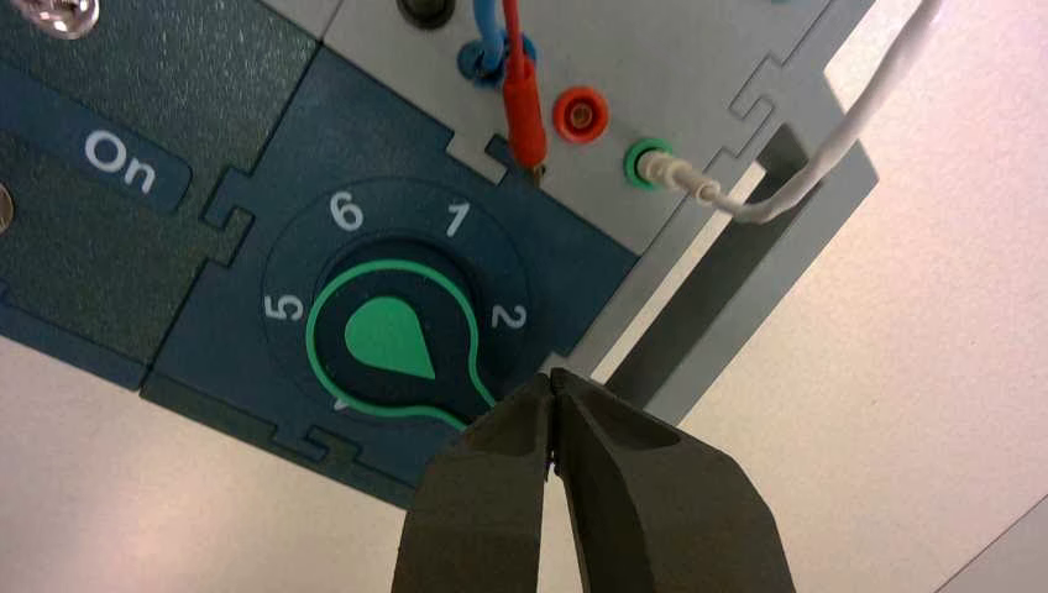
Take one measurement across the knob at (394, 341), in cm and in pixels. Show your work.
Actual size ~ 4.1 cm
Opposite edges: (310, 359), (478, 324)
Apparent size = sqrt((478 - 310)**2 + (359 - 324)**2) = 172 px
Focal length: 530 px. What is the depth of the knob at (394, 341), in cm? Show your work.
Distance from the camera = focal length * actual size / apparent size = 530 * 4.1 / 172 = 12.6 cm
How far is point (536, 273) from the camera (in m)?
0.148
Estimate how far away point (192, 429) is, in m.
0.246
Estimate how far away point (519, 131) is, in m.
0.113
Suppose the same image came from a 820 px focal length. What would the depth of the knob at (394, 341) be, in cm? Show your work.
Distance from the camera = focal length * actual size / apparent size = 820 * 4.1 / 172 = 19.5 cm
